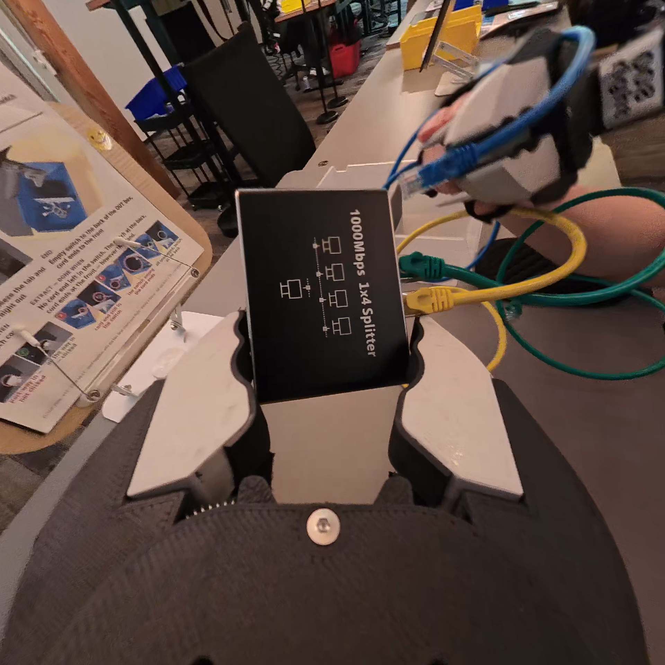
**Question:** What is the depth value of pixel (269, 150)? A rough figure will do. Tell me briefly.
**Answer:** Pixel (269, 150) lies at roughly 0.97 meters from the camera.

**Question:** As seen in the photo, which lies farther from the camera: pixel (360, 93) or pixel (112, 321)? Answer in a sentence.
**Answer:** Between pixel (360, 93) and pixel (112, 321), the more distant from the lens is pixel (360, 93).

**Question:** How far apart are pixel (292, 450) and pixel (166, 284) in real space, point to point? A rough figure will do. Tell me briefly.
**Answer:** From pixel (292, 450) to pixel (166, 284) it is 0.28 meters.

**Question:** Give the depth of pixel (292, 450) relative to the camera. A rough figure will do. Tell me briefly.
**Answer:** The camera depth at pixel (292, 450) is 0.36 meters.

